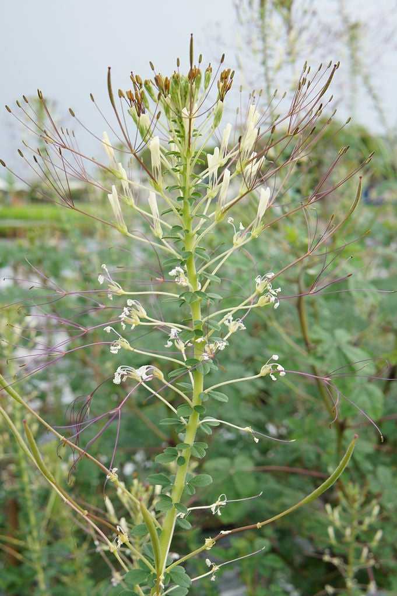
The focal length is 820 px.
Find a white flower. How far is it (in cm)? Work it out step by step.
Position in the image: (249, 132)
Opposite edges: (243, 161), (255, 104)
Apparent size = sqrt((255 - 243)^2 + (161 - 104)^2) = 58 px
Actual size ≈ 2.7 cm
Depth = focal length * actual size / apparent size = 820 * 2.7 / 58 = 38.2 cm
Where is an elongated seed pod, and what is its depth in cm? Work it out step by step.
Position in the image: (320, 487)
Opposite edges: (257, 527), (358, 437)
Apparent size = sqrt((358 - 257)^2 + (527 - 437)^2) = 135 px
Actual size ≈ 5.8 cm
Depth = focal length * actual size / apparent size = 820 * 5.8 / 135 = 35.2 cm
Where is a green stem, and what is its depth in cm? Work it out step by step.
Position in the image: (195, 374)
Opposite edges: (162, 571), (189, 157)
Apparent size = sqrt((189 - 162)^2 + (571 - 157)^2) = 415 px
Actual size ≈ 20.1 cm
Depth = focal length * actual size / apparent size = 820 * 20.1 / 415 = 39.7 cm
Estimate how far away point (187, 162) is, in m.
0.389
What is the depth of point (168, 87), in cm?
37.1
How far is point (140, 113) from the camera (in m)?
0.381
